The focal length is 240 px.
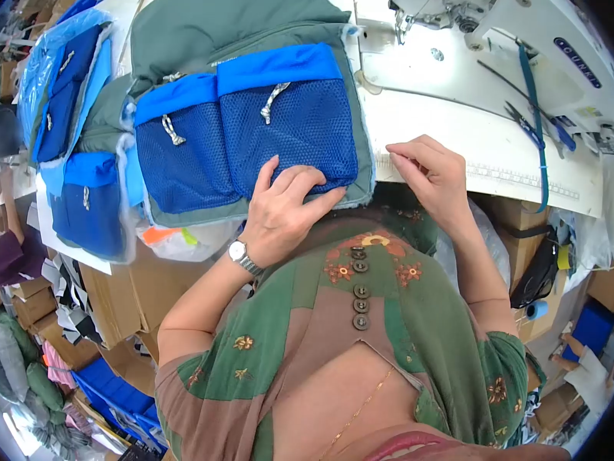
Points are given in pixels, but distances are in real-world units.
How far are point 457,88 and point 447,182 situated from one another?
0.17m

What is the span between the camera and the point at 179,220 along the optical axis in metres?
0.31

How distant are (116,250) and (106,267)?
7.0 centimetres

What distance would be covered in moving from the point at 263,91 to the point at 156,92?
0.16 m

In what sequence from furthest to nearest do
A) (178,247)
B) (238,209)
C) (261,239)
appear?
(178,247) → (238,209) → (261,239)

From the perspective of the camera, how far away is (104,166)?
0.26 metres

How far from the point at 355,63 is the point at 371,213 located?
0.855 ft

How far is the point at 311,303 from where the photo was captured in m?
0.20

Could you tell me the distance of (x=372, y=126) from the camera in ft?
0.87

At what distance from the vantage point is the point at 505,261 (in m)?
0.50

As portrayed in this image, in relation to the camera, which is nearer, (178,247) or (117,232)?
(117,232)

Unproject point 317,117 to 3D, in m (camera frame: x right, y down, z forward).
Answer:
(0.014, -0.127, 0.247)

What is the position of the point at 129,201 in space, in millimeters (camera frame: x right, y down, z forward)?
(-288, -47, 306)

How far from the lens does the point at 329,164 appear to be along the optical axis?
265mm

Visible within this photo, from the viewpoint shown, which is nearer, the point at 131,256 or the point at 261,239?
the point at 261,239

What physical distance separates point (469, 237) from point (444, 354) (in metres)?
0.14

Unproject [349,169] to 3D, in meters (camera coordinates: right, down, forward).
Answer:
(0.050, -0.071, 0.267)

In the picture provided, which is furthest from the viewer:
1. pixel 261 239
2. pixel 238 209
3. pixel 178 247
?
pixel 178 247

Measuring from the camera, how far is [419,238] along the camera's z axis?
430 millimetres

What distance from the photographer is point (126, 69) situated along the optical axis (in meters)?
0.25

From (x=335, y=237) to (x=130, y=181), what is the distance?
0.34 meters

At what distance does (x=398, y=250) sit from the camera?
0.24 m
